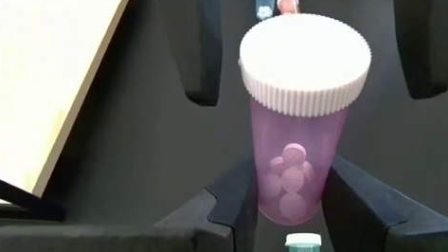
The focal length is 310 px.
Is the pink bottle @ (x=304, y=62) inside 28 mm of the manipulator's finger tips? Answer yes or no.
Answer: no
